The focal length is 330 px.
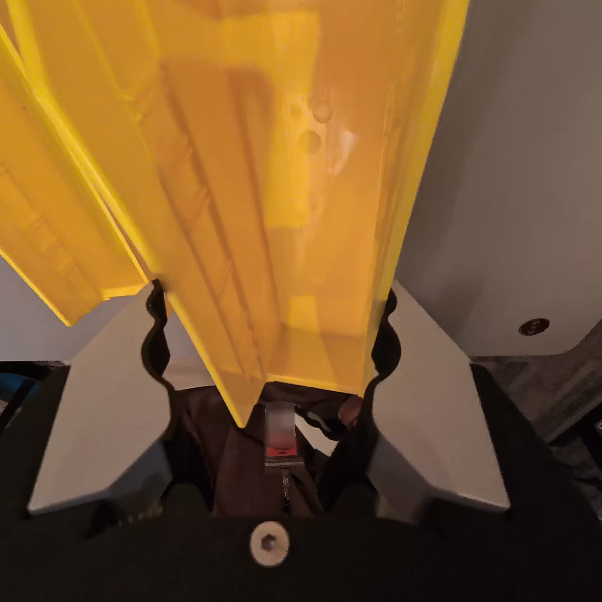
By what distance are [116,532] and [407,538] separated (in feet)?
0.146

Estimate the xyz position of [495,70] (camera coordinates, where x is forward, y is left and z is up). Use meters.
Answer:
(0.269, -0.143, 0.171)

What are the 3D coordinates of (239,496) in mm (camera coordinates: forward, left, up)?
(520, 105, -321)

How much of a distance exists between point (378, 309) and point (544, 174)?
29.5cm

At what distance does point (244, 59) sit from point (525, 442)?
20.4 centimetres

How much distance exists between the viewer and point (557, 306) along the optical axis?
442mm

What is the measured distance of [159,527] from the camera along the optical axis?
48mm

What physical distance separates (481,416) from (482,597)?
38 millimetres

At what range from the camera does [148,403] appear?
7.3 centimetres

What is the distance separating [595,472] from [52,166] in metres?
3.307

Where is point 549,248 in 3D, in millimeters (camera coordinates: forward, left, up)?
(381, -262, 54)

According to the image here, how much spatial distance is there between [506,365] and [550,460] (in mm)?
1775

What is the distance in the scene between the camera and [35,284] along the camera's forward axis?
0.267 metres

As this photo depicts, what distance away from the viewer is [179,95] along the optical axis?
0.462 ft

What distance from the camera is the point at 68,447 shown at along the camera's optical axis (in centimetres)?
6.2

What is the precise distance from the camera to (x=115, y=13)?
0.352 feet

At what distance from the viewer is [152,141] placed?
0.125m

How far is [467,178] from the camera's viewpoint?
326 millimetres
